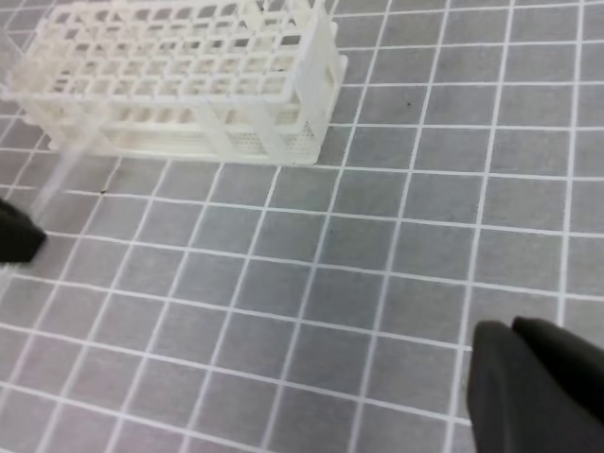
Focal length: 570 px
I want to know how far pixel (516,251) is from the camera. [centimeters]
Roughly 33.2 centimeters.
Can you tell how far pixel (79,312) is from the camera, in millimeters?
I'd say 396 millimeters.
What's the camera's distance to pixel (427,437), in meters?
Pixel (427,437) sits about 0.292 meters away.
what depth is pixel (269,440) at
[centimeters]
I'd estimate 31.3 centimeters.
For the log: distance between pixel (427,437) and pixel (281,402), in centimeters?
Around 8.1 centimeters.
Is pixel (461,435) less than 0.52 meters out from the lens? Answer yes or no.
yes
